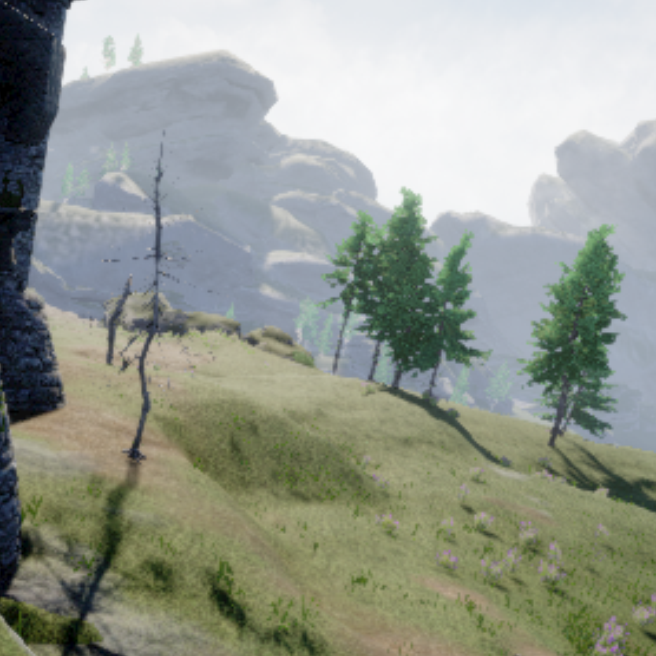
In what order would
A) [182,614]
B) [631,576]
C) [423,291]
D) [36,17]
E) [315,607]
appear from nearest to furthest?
[182,614], [315,607], [36,17], [631,576], [423,291]

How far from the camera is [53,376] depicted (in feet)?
72.6

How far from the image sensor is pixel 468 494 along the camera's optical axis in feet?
96.4

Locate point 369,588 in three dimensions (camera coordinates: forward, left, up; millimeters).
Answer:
(19047, -767, -6211)

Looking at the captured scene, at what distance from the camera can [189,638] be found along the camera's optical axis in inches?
528

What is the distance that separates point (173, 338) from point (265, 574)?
153ft

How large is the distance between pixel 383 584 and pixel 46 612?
9.41m

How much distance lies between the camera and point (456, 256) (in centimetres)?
4778

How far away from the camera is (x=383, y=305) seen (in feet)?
164

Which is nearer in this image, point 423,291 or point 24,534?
point 24,534

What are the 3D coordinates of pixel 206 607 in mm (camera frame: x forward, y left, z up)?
(14445, 2419, -5295)

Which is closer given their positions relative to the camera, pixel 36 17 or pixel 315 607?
pixel 315 607

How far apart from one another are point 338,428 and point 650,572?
41.1 feet

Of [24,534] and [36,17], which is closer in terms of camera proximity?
[24,534]

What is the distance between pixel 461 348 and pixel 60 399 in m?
30.6

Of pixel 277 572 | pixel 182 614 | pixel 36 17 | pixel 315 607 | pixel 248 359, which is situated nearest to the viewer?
pixel 182 614

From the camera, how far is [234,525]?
1854 centimetres

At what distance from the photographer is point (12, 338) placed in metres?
21.4

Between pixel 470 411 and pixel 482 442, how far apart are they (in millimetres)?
7472

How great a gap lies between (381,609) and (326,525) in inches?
202

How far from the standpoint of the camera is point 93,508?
53.2 ft

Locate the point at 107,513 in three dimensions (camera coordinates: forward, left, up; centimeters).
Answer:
(1624, 494, -409)

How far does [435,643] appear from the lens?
54.9ft
